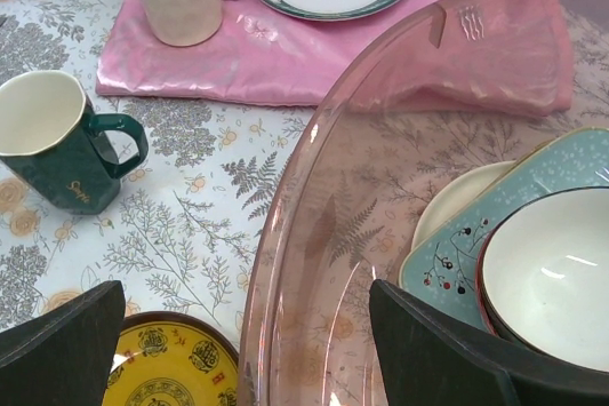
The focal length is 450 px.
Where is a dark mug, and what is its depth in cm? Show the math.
Position in the image: (39, 125)
Edges: (26, 181), (88, 99)
Apparent span = sqrt((88 - 26)**2 + (181 - 99)**2) = 103 px
Actual span ~ 7.8 cm
Depth = focal length * actual span / apparent span = 450 * 7.8 / 103 = 34.1 cm
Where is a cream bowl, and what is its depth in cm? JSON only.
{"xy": [547, 260], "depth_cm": 26.5}
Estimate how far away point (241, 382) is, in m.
0.187
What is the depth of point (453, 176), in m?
0.397
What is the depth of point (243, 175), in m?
0.420
